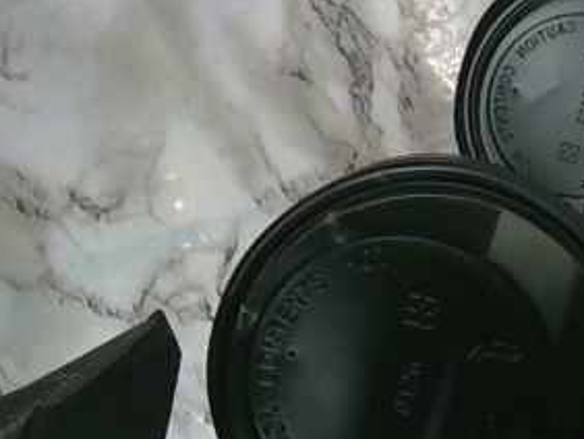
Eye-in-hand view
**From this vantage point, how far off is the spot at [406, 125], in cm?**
Roughly 26.7 centimetres.

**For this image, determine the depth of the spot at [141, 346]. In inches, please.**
Roughly 5.5 inches.

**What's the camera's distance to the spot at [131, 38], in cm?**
Roughly 28.3 centimetres.

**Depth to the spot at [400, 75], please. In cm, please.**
Roughly 26.7 centimetres.

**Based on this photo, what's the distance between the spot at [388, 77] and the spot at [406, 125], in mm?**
Roughly 17 millimetres.

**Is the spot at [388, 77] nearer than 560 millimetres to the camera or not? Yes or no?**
Yes.

